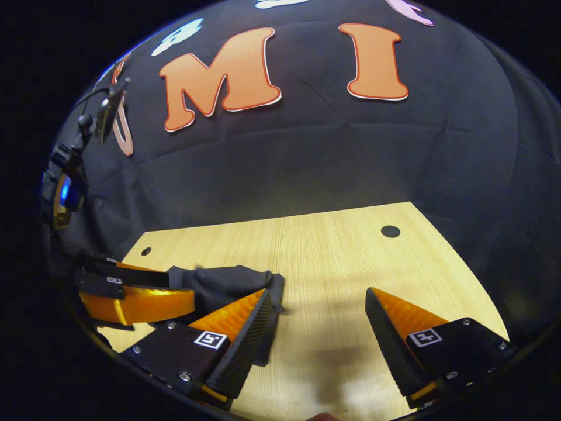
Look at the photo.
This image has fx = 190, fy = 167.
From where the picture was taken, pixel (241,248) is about 20.5 inches away.
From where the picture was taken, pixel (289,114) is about 15.5 inches away.
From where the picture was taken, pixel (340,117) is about 14.9 inches away.
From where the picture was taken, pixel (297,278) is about 15.0 inches away.
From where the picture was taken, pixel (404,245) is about 14.9 inches away.
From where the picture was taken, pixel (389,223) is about 18.5 inches away.
